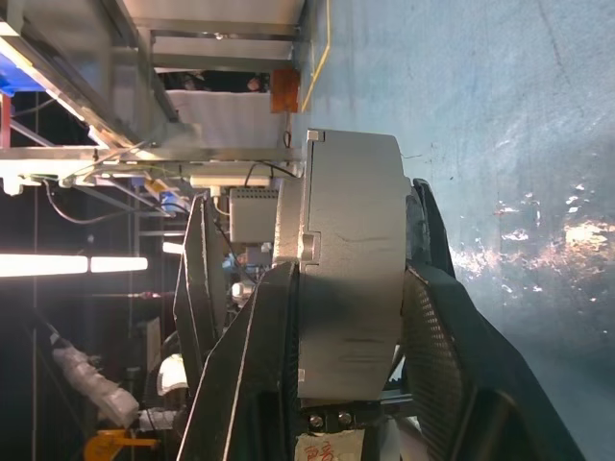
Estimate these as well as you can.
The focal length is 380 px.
- Work out how far the surface at (365, 37) is from the camera's viewpoint. Roughly is fine. Write numbers in words.
- thirty-nine centimetres
- Work out how far the surface at (429, 288) is from the camera's viewpoint. Roughly is fine. Write numbers in words.
- eight centimetres
- Work out how far the surface at (79, 99) is from the camera's viewpoint. Roughly is fine. Write numbers in words.
- sixty-one centimetres
- Work out how far the surface at (536, 311) is from the camera's viewpoint. Roughly is fine. Write numbers in words.
- sixteen centimetres
- Work out how far the surface at (359, 406) is from the camera's viewpoint. Roughly is fine. Write numbers in words.
- twelve centimetres
